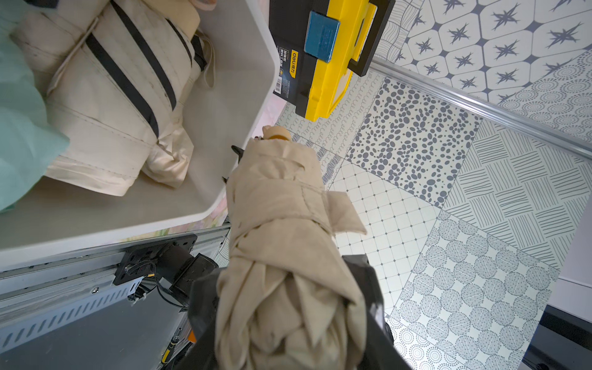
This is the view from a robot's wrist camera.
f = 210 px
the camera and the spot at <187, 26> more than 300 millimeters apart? No.
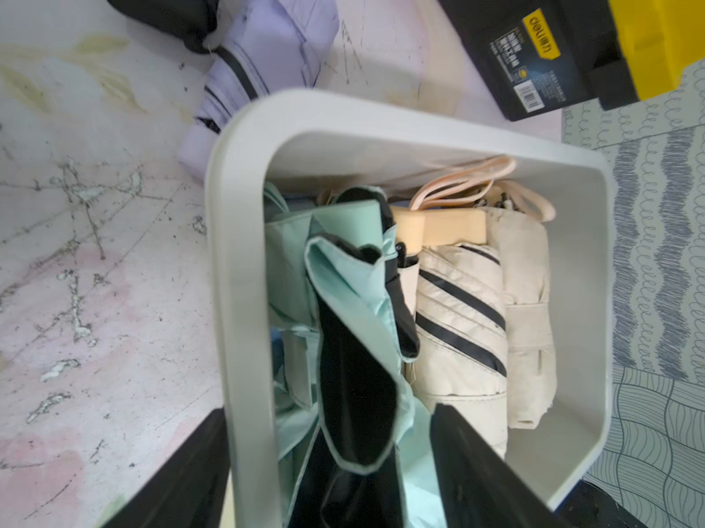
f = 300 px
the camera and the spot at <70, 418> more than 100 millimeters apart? Yes.
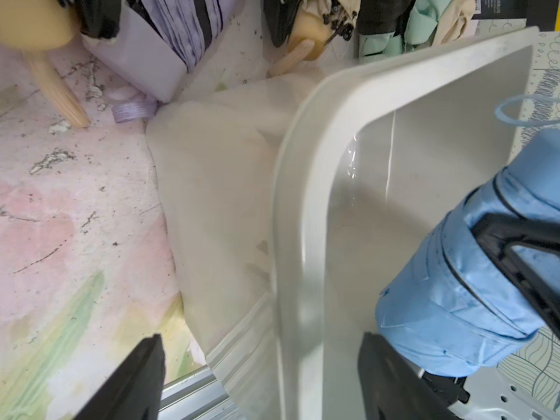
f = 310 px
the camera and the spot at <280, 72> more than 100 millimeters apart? Yes.
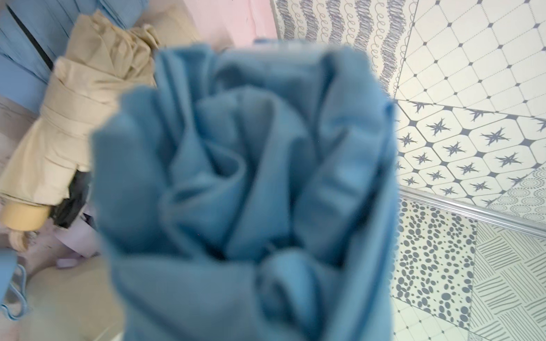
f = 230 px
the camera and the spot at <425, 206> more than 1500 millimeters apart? No.
